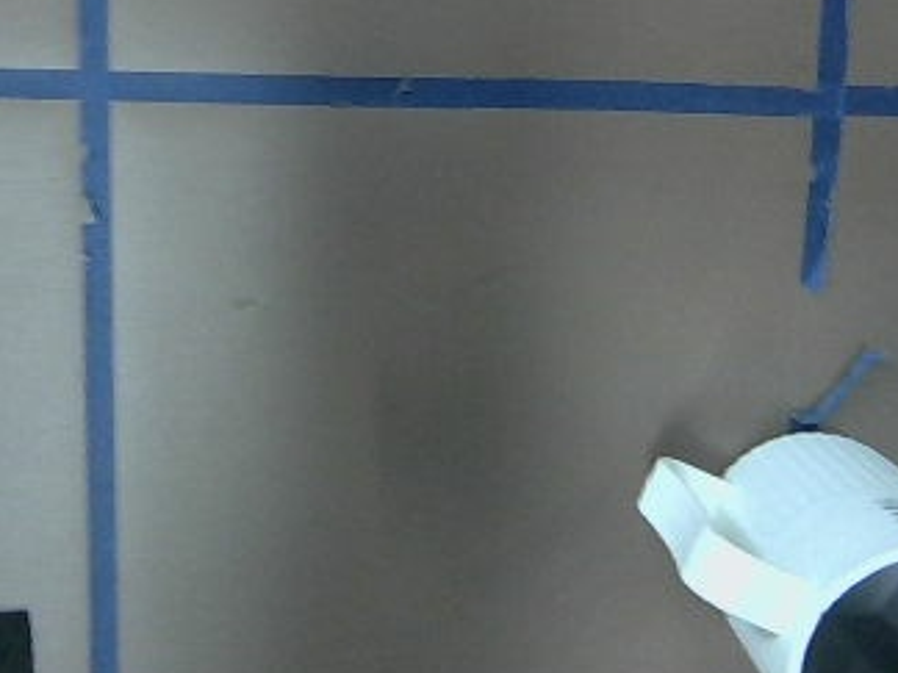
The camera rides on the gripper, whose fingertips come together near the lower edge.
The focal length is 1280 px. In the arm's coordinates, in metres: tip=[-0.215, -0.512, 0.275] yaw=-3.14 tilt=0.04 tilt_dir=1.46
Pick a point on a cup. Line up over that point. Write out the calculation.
Cup: at (816, 524)
Going straight down, the gripper lands at: (356, 234)
Gap right in the picture ≈ 0.133 m
Gap up in the picture ≈ -0.075 m
Picture right, in the arm's axes = (cos(yaw), sin(yaw)) = (cos(-3.14), sin(-3.14)) = (-1.000, -0.002)
Picture up, in the arm's axes = (-sin(yaw), cos(yaw)) = (0.002, -1.000)
Move = gap right × picture right + gap up × picture up = 0.133 × (-1.000, -0.002) + (-0.075) × (0.002, -1.000) = (-0.133, 0.075) m
Target = tip + move = (-0.215, -0.512) + (-0.133, 0.075) = (-0.348, -0.437) m
Length of the move = √((-0.133)² + 0.075²) = 0.153 m
Lined up before moving (within 0.02 m)? 0.153 ≥ 0.02, so no
